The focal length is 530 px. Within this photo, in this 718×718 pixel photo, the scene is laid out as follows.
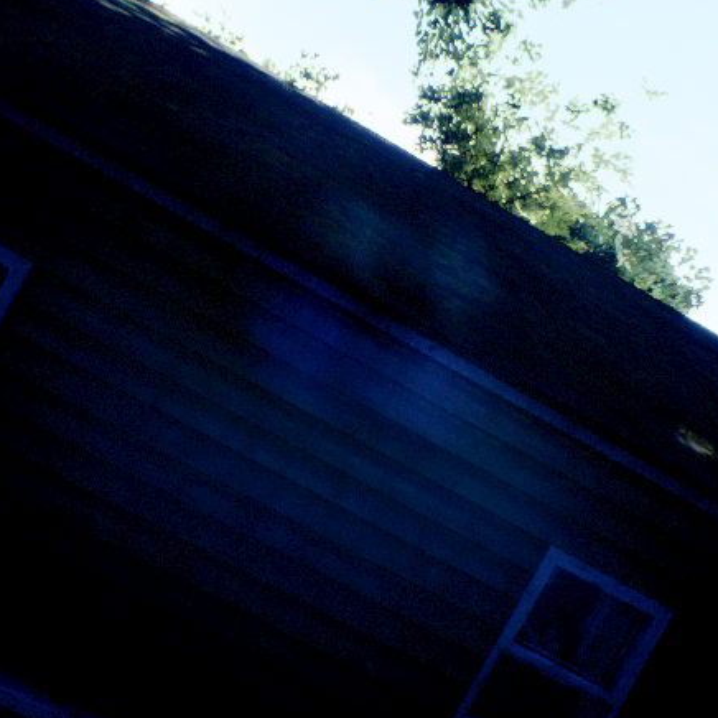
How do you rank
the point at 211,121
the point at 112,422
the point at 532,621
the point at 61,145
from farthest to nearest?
the point at 532,621 → the point at 112,422 → the point at 211,121 → the point at 61,145

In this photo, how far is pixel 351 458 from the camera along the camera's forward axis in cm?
371

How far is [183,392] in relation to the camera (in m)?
3.65

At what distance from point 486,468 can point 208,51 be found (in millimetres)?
5987

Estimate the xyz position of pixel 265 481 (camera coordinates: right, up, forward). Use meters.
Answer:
(-0.62, -0.81, 3.73)

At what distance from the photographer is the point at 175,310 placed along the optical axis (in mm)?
3571

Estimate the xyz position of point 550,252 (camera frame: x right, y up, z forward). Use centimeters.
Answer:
(254, 141, 672)

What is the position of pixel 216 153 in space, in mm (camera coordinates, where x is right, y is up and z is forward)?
(-769, 1116, 2803)

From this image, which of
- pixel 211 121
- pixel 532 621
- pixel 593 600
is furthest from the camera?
pixel 532 621

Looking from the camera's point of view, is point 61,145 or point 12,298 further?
point 12,298

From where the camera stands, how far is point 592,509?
3754 millimetres

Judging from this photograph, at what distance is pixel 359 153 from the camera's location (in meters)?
5.52

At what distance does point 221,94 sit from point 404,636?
175 inches

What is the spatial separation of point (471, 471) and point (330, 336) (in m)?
1.36

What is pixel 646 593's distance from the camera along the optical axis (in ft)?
12.6

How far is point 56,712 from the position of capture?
12.6 ft

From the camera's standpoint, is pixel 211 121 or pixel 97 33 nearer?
pixel 211 121

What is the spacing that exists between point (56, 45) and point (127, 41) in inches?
56.1

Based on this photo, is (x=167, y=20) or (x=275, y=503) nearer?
(x=275, y=503)

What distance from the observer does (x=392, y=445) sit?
12.1 ft

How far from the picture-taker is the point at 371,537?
3.78m

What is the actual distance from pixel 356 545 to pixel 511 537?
108 centimetres

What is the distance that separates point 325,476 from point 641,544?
2.30 m
